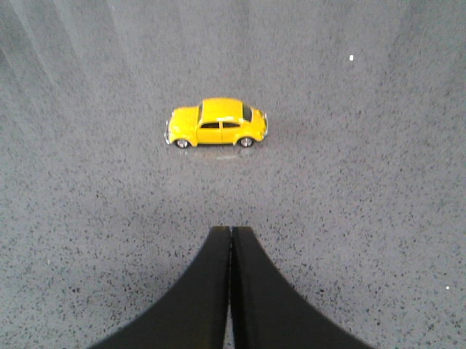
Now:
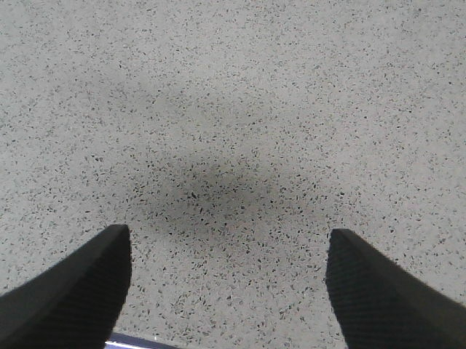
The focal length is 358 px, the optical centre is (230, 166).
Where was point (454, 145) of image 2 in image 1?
[419, 227]
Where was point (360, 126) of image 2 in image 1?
[326, 220]
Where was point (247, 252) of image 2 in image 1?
out of view
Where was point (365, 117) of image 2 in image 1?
[329, 211]
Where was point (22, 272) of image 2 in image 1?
out of view
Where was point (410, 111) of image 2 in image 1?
[370, 200]
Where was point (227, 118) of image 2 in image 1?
[200, 230]
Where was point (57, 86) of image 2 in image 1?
[37, 223]
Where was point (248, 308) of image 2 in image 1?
out of view
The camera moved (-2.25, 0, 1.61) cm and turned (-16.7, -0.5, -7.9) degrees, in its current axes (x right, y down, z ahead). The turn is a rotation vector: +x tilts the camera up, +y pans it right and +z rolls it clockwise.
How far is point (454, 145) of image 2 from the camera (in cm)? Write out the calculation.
Match in image 1: (419, 227)
Lens distortion: small
Without the rotation = (419, 227) rotated by (16.7, 0.5, 7.9) degrees = (417, 148)
Parallax in x = 417 - 454 = -37 px
Pixels from centre = 417 - 230 = 187 px
Depth = (focal length * move right - pixels from centre * move ahead) / parallax = (358 * (-2.25) - 187 * 1.61) / (-37) = (-805.5 - 301.07) / (-37) = -1106.57 / (-37) = 29.9 cm
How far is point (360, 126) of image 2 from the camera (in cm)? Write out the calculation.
Match in image 1: (326, 220)
Lens distortion: small
Without the rotation = (326, 220) rotated by (16.7, 0.5, 7.9) degrees = (328, 128)
Parallax in x = 328 - 360 = -32 px
Pixels from centre = 328 - 230 = 98 px
Depth = (focal length * move right - pixels from centre * move ahead) / parallax = (358 * (-2.25) - 98 * 1.61) / (-32) = (-805.5 - 157.78) / (-32) = -963.28 / (-32) = 30.1 cm
